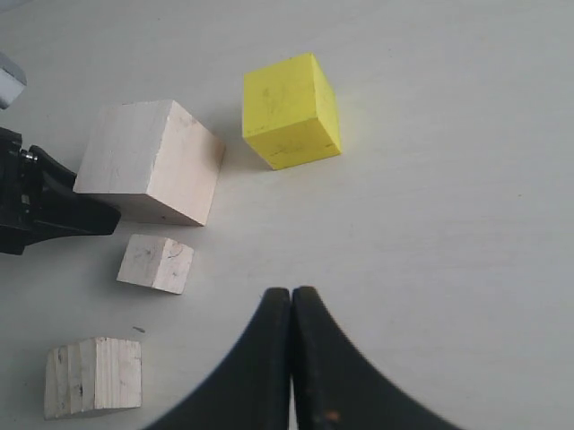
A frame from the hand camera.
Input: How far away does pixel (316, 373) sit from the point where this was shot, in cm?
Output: 7.6cm.
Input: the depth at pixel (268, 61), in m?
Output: 0.434m.
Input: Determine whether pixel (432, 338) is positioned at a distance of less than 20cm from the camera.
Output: No.
